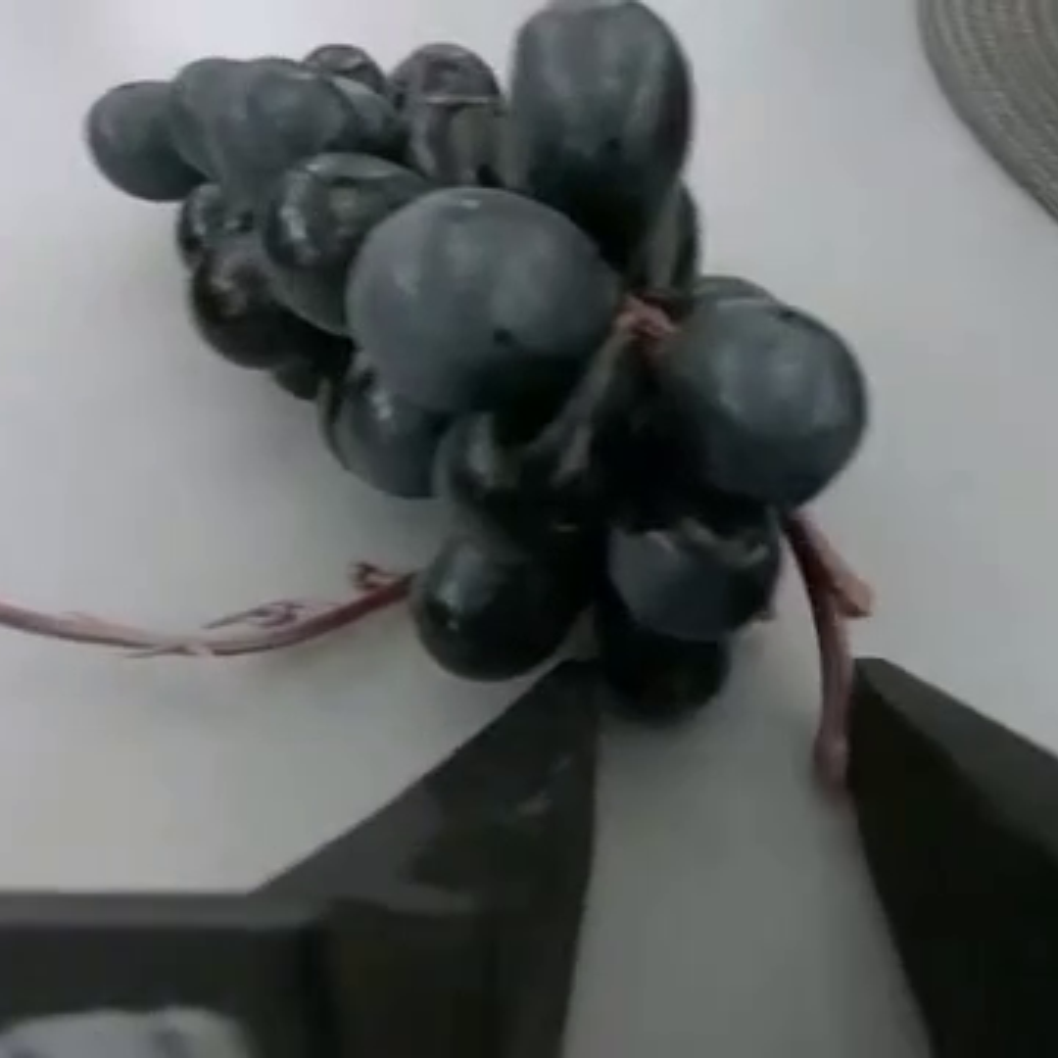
1. Does the fruit @ (483, 280) measure wider than 0.4 in across?
a. No b. Yes
b
2. Give me the range from the camera to the fruit @ (483, 280).
a. 8.2 in b. 3.1 in c. 1.9 in d. 5.1 in
b
